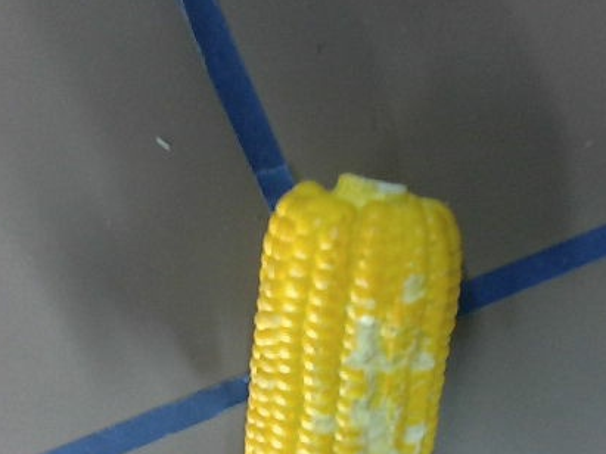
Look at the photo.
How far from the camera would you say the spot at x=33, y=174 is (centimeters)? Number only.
20.9
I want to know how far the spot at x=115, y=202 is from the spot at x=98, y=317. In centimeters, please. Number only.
3.6
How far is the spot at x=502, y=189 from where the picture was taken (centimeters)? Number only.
20.9
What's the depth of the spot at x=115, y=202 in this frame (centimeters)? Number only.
21.0
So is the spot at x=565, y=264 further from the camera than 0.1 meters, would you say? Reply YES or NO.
YES
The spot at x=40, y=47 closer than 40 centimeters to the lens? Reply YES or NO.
YES
